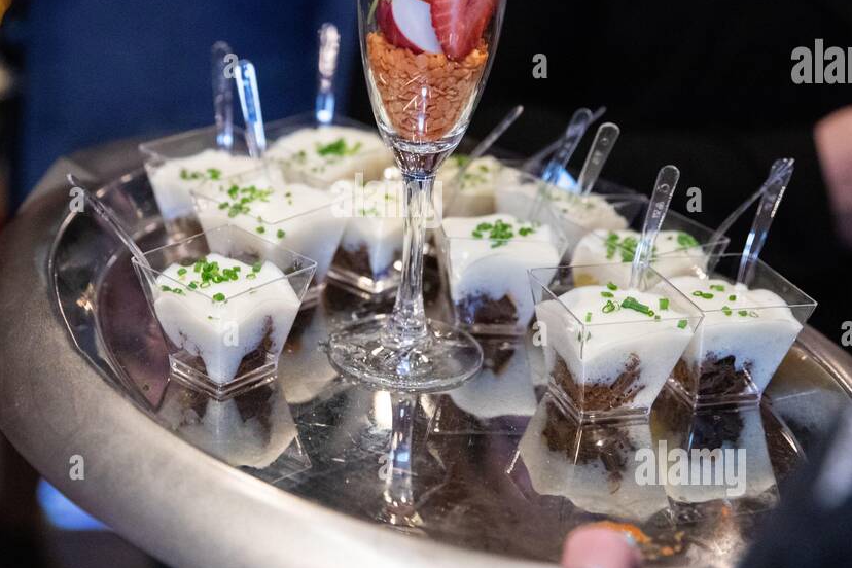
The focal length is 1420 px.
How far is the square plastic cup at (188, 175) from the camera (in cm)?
69.6
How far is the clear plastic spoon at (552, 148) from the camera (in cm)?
70.8
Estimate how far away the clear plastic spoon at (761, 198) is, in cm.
58.6
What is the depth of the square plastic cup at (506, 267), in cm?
61.8
